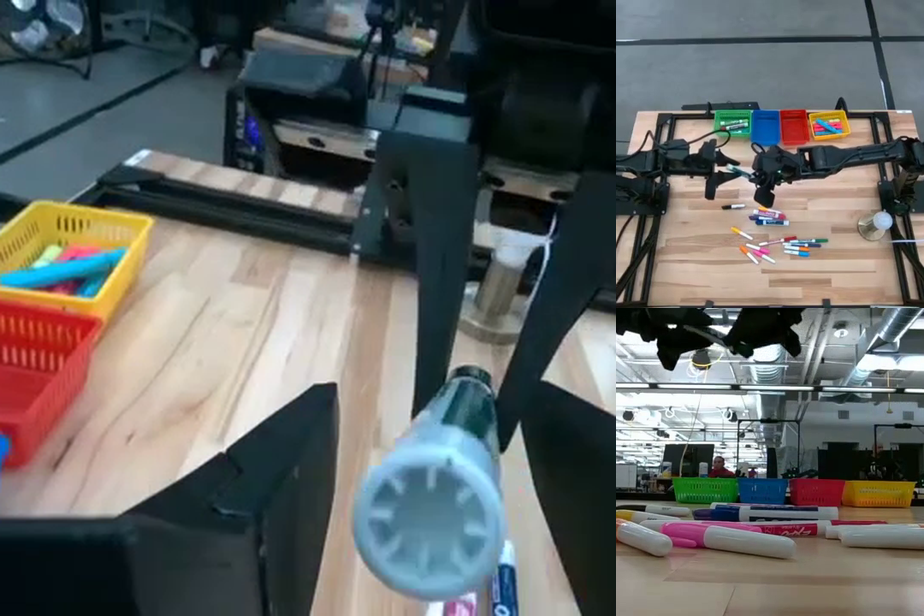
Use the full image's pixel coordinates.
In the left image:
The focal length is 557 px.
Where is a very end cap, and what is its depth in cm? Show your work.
Location: (423, 512)
Endpoints: (353, 521), (503, 521)
Span in pixels = 503 - 353 = 150 px
Real span ~ 1.9 cm
Depth = focal length * real span / span in pixels = 557 * 1.9 / 150 = 7.1 cm
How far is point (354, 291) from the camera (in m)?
0.621
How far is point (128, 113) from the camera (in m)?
3.236
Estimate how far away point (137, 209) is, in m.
0.669
